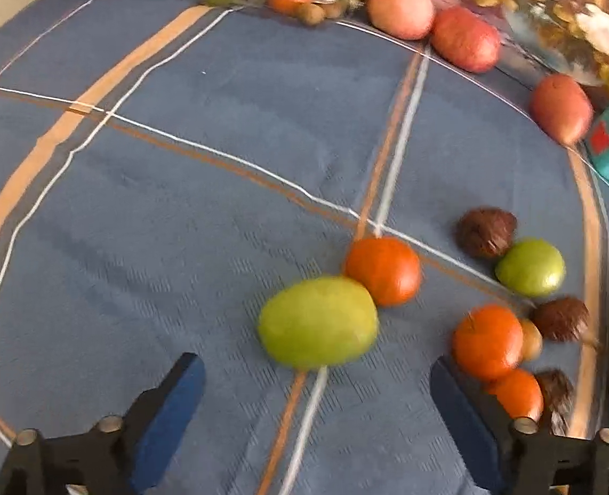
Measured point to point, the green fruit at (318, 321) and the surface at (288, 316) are 12 millimeters apart.
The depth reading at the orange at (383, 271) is 142 millimeters.
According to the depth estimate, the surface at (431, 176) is 203 millimeters from the camera.
